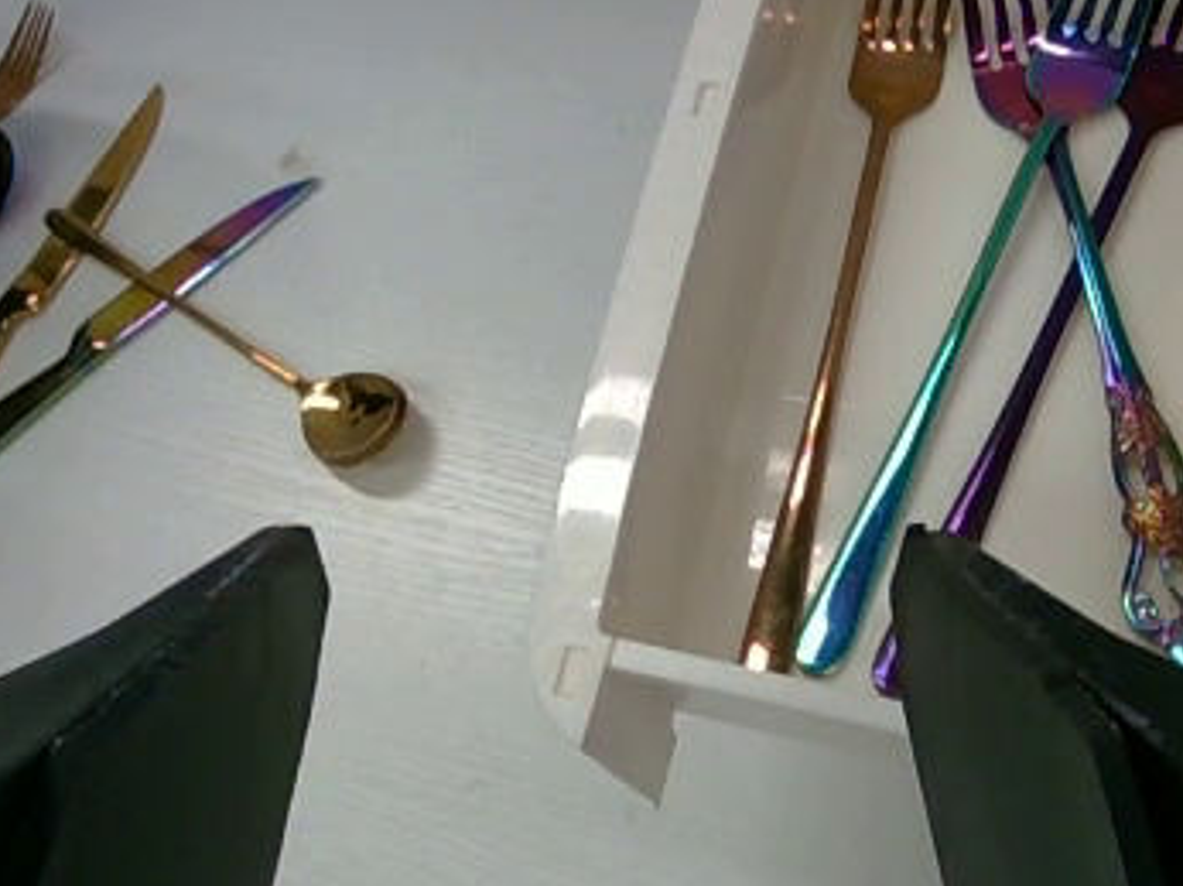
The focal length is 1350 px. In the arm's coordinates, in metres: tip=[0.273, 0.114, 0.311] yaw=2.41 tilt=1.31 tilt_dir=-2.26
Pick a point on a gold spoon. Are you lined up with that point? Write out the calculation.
Gold spoon: at (357, 408)
Going straight down, the gripper lands at: (774, 855)
Gap right in the picture ≈ -0.144 m
Gap up in the picture ≈ 0.157 m
Picture right, in the arm's axes = (cos(yaw), sin(yaw)) = (cos(2.41), sin(2.41)) = (-0.744, 0.668)
Picture up, in the arm's axes = (-sin(yaw), cos(yaw)) = (-0.668, -0.744)
Move = gap right · picture right + gap up · picture up = -0.144 · (-0.744, 0.668) + 0.157 · (-0.668, -0.744) = (0.002, -0.213) m
New position = tip + move = (0.273, 0.114) + (0.002, -0.213) = (0.275, -0.099) m
Length of the move = √(0.002² + (-0.213)²) = 0.213 m
Lined up (within 0.02 m)? 0.213 ≥ 0.02, so no
